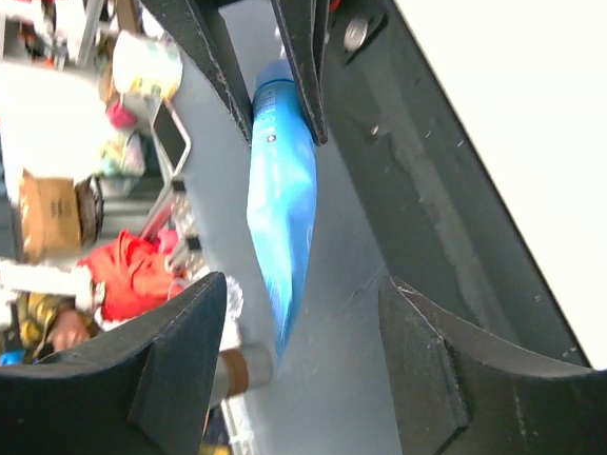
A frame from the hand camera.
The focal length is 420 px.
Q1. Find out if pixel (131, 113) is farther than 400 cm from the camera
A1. No

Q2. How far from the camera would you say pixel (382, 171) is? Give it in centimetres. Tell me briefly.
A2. It's 43.1 cm away.

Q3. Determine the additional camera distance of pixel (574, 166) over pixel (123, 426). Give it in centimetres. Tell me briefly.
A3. 22.5 cm more distance.

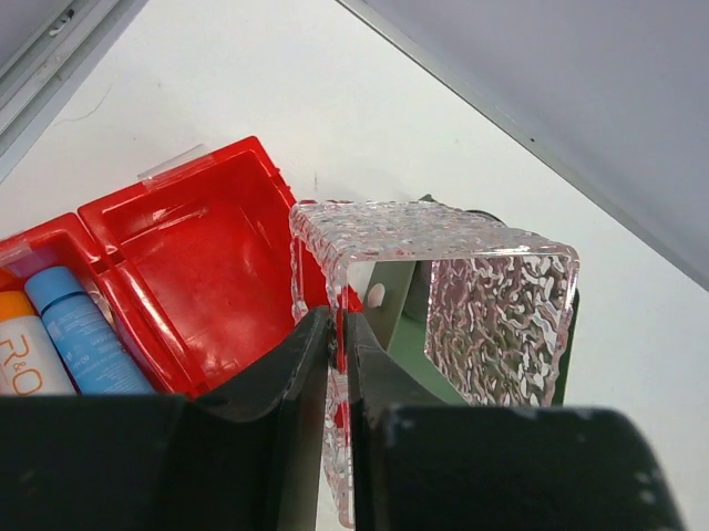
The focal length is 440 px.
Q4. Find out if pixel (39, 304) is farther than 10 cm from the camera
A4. Yes

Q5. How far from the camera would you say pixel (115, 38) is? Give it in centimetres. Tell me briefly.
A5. It's 34.4 cm away.

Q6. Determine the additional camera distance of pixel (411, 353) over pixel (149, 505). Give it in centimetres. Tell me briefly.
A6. 36.7 cm more distance.

